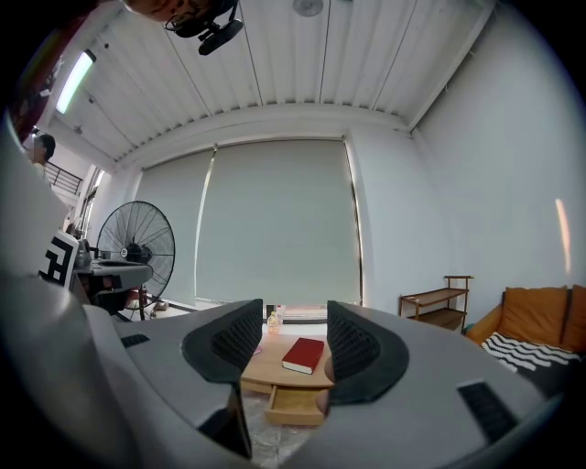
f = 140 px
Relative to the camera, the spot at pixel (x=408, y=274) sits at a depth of one hundred six centimetres.
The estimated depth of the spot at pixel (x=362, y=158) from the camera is one hundred twenty-nine centimetres.
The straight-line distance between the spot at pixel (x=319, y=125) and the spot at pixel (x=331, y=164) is fifty-five centimetres.
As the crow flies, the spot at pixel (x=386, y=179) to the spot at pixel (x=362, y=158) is thirty-four centimetres.
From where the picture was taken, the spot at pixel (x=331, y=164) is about one hundred fifty-one centimetres away.
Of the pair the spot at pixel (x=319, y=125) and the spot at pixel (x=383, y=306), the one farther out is the spot at pixel (x=319, y=125).
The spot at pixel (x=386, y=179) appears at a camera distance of one hundred twenty-five centimetres.
